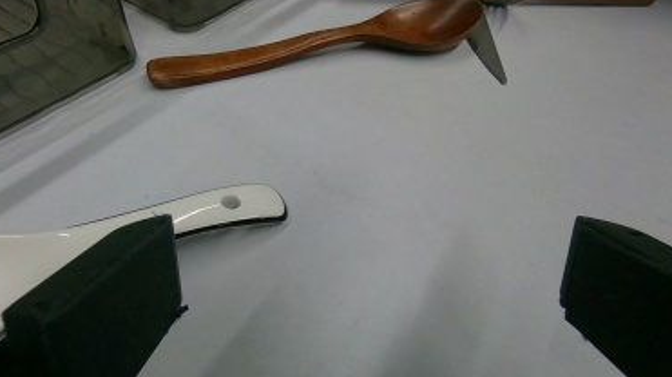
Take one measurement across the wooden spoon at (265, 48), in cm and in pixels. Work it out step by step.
Real size ~ 17.6 cm
Edges: (146, 66), (482, 18)
Size in pixels = sqrt((482 - 146)**2 + (66 - 18)**2) = 339 px
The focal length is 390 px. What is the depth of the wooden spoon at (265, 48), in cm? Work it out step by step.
Distance from the camera = focal length * real size / size in pixels = 390 * 17.6 / 339 = 20.2 cm
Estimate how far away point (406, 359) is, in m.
0.119
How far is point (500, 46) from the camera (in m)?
0.236
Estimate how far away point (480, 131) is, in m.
0.187
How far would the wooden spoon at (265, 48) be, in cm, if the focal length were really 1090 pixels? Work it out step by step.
Distance from the camera = focal length * real size / size in pixels = 1090 * 17.6 / 339 = 56.6 cm
